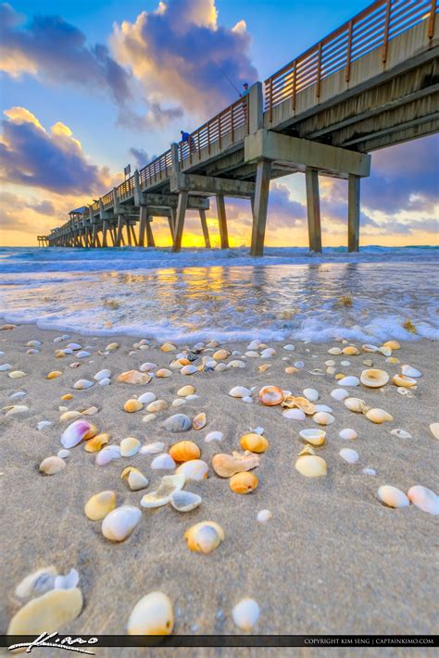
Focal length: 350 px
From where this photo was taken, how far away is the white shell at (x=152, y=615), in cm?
24.7
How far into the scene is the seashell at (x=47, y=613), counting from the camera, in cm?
25.2
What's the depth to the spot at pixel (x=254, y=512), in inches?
13.3
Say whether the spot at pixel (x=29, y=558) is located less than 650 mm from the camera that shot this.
yes
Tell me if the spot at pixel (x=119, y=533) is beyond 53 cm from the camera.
no
